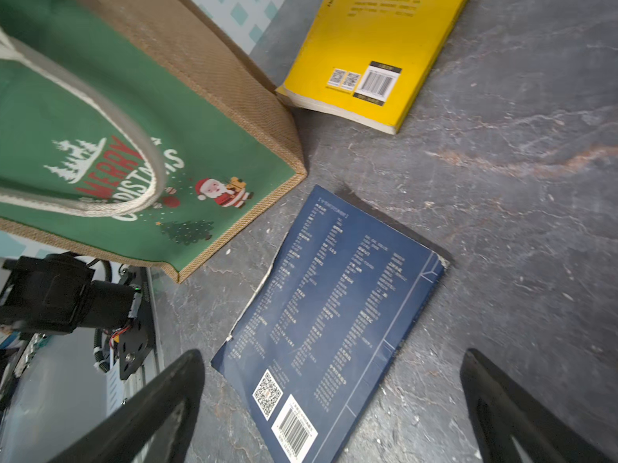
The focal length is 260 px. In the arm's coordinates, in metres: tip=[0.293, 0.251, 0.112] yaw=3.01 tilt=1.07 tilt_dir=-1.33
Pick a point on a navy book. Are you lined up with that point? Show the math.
Navy book: pixel (304, 356)
Spot straight below the gripper: (419, 372)
Gap right in the picture ≈ -0.086 m
Gap up in the picture ≈ 0.010 m
Picture right, in the arm's axes = (cos(yaw), sin(yaw)) = (cos(3.01), sin(3.01)) = (-0.991, 0.131)
Picture up, in the arm's axes = (-sin(yaw), cos(yaw)) = (-0.131, -0.991)
Move = gap right * picture right + gap up * picture up = -0.086 * (-0.991, 0.131) + 0.010 * (-0.131, -0.991) = (0.084, -0.021) m
New position = tip + move = (0.293, 0.251) + (0.084, -0.021) = (0.377, 0.230) m
Distance to move = sqrt(0.084^2 + (-0.021)^2) = 0.087 m
Lined up (within 0.02 m)? 0.087 >= 0.02, so no
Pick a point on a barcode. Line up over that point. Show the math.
Barcode: pixel (293, 429)
Spot straight below the gripper: (419, 372)
Gap right in the picture ≈ -0.096 m
Gap up in the picture ≈ -0.036 m
Picture right, in the arm's axes = (cos(yaw), sin(yaw)) = (cos(3.01), sin(3.01)) = (-0.991, 0.131)
Picture up, in the arm's axes = (-sin(yaw), cos(yaw)) = (-0.131, -0.991)
Move = gap right * picture right + gap up * picture up = -0.096 * (-0.991, 0.131) + (-0.036) * (-0.131, -0.991) = (0.100, 0.023) m
New position = tip + move = (0.293, 0.251) + (0.100, 0.023) = (0.393, 0.274) m
Distance to move = sqrt(0.100^2 + 0.023^2) = 0.103 m
Lined up before the move (within 0.02 m)? 0.103 >= 0.02, so no
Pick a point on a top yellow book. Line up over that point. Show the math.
Top yellow book: pixel (374, 39)
Spot straight below the gripper: (419, 372)
Gap right in the picture ≈ 0.008 m, ignoring height (the point only appears left of the landing spot because of the viewpoint)
Gap up in the picture ≈ 0.274 m
Picture right, in the arm's axes = (cos(yaw), sin(yaw)) = (cos(3.01), sin(3.01)) = (-0.991, 0.131)
Picture up, in the arm's axes = (-sin(yaw), cos(yaw)) = (-0.131, -0.991)
Move = gap right * picture right + gap up * picture up = 0.008 * (-0.991, 0.131) + 0.274 * (-0.131, -0.991) = (-0.044, -0.270) m
New position = tip + move = (0.293, 0.251) + (-0.044, -0.270) = (0.249, -0.019) m
Distance to move = sqrt((-0.044)^2 + (-0.270)^2) = 0.274 m
Lined up before the move (within 0.02 m)? 0.274 >= 0.02, so no
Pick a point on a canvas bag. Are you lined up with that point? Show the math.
Canvas bag: pixel (43, 145)
Spot straight below the gripper: (419, 372)
Gap right in the picture ≈ -0.225 m
Gap up in the picture ≈ 0.145 m
Picture right, in the arm's axes = (cos(yaw), sin(yaw)) = (cos(3.01), sin(3.01)) = (-0.991, 0.131)
Picture up, in the arm's axes = (-sin(yaw), cos(yaw)) = (-0.131, -0.991)
Move = gap right * picture right + gap up * picture up = -0.225 * (-0.991, 0.131) + 0.145 * (-0.131, -0.991) = (0.204, -0.173) m
New position = tip + move = (0.293, 0.251) + (0.204, -0.173) = (0.497, 0.078) m
Distance to move = sqrt(0.204^2 + (-0.173)^2) = 0.267 m
Lined up (within 0.02 m)? 0.267 >= 0.02, so no
